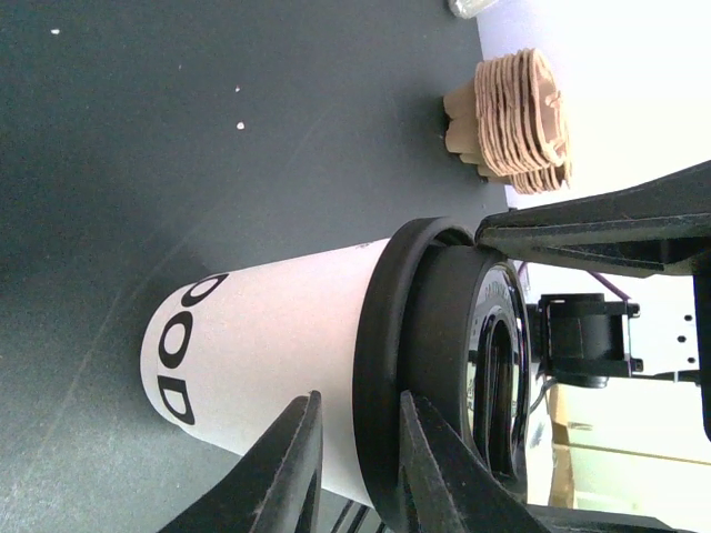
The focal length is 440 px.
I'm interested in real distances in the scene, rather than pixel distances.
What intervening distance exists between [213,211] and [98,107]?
5.8cm

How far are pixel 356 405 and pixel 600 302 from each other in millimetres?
366

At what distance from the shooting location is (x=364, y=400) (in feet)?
0.315

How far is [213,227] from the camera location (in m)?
0.192

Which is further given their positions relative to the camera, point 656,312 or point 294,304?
point 656,312

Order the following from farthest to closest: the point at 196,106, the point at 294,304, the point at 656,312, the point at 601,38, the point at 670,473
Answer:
the point at 670,473 → the point at 601,38 → the point at 656,312 → the point at 196,106 → the point at 294,304

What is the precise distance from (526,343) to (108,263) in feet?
0.477

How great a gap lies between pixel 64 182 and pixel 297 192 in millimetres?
119

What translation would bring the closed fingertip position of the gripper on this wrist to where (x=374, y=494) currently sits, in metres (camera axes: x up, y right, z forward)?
(-0.018, 0.004, 0.002)

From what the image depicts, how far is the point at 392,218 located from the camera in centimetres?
33.6

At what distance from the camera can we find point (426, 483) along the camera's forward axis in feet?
0.200

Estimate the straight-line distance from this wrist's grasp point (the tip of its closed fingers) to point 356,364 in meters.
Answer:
0.012

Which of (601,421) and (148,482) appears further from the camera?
(601,421)

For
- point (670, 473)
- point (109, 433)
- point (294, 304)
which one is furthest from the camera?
point (670, 473)

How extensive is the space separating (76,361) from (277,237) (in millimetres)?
109

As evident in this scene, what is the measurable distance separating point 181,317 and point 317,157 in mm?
141

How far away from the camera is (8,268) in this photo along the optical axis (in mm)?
127

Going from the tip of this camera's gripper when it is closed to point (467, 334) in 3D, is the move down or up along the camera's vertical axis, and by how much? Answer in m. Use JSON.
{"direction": "up", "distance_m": 0.018}

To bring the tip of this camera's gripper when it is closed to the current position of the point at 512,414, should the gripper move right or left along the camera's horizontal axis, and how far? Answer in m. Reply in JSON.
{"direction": "right", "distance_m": 0.047}

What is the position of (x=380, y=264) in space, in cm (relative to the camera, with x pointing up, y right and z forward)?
(0.1, 0.6, 11.3)

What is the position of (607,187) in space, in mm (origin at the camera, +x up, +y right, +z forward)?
(124, 374, 647)

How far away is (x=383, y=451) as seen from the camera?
95mm

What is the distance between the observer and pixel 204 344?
0.136m

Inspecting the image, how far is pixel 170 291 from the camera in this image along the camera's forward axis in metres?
0.172

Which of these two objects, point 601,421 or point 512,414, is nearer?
point 512,414

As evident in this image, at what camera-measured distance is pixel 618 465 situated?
3025mm

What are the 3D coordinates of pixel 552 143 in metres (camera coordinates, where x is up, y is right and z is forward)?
(0.133, 0.206, 0.457)
